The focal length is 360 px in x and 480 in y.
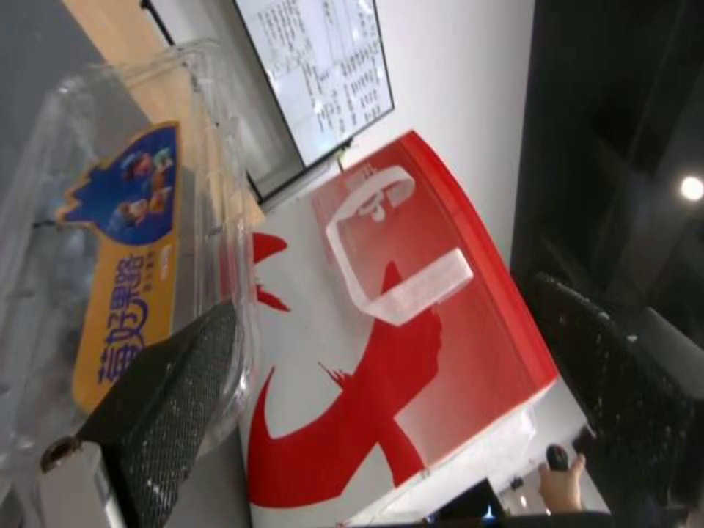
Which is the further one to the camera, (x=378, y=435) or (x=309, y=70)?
(x=309, y=70)

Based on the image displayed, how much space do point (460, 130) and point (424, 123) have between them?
0.468 metres

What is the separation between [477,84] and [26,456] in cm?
364.4

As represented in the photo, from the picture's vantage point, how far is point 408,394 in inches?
12.26

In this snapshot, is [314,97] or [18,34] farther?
[314,97]

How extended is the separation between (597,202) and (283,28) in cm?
334.0

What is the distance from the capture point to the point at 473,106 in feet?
11.212

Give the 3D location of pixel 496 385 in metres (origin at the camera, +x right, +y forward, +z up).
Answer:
(0.118, 0.288, -0.073)

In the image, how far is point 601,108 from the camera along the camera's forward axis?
127.81 inches

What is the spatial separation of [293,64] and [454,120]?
1656 mm

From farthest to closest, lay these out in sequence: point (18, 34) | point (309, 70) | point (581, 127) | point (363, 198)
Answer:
point (581, 127) > point (309, 70) > point (363, 198) > point (18, 34)

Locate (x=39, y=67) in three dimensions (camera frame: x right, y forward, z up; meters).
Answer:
(-0.230, 0.260, 0.110)

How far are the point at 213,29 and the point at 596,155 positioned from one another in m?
3.535

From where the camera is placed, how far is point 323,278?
391 mm

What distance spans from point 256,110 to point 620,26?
2.959 metres

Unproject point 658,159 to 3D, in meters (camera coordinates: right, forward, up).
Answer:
(2.595, 2.986, 0.676)

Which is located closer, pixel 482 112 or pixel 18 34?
pixel 18 34

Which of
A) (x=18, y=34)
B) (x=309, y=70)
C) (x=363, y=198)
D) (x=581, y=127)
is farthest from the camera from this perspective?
(x=581, y=127)

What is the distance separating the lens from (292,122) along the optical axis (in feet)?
9.297

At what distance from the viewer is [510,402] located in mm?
281

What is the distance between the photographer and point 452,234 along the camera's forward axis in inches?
13.64

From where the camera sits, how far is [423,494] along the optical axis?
1.032 ft

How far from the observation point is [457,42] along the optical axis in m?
2.976
